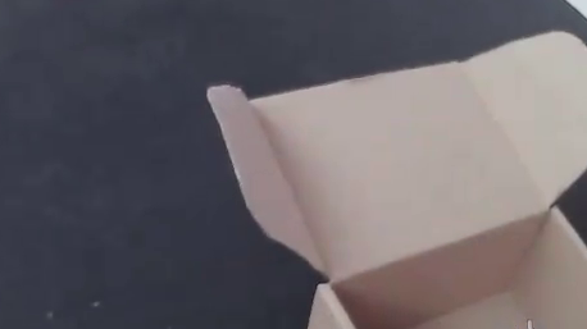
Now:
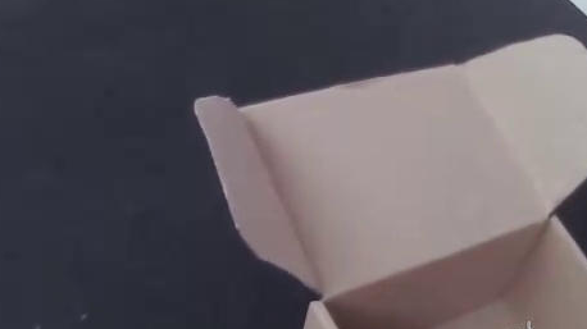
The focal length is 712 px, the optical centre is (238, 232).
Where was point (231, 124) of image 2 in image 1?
[243, 113]
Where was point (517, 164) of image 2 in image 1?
[518, 156]
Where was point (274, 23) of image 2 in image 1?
[283, 25]
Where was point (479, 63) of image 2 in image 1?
[482, 59]
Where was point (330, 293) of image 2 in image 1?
[337, 277]
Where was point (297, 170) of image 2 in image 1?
[306, 160]
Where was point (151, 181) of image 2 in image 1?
[163, 174]
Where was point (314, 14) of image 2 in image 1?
[322, 17]
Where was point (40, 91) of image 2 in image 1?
[53, 88]
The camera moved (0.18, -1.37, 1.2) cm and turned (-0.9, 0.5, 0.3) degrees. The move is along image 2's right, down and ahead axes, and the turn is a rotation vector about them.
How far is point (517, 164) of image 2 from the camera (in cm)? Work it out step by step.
In image 1: (518, 156)
Lens distortion: too large to triangulate
Estimated depth ~ 40.6 cm
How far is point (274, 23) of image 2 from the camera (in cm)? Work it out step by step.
In image 1: (283, 25)
Lens distortion: too large to triangulate
Estimated depth ~ 65.8 cm
